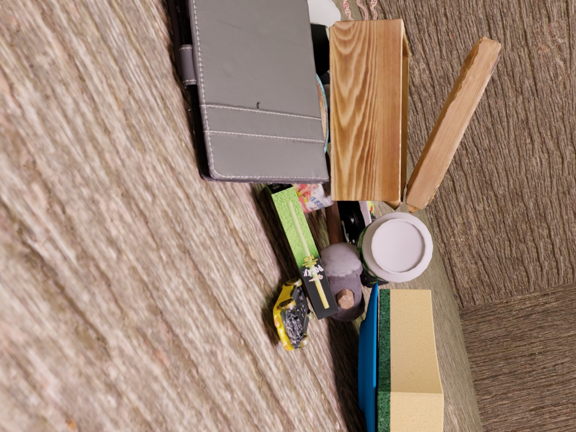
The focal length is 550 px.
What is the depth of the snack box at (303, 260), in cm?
62.3
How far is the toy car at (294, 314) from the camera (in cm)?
56.9
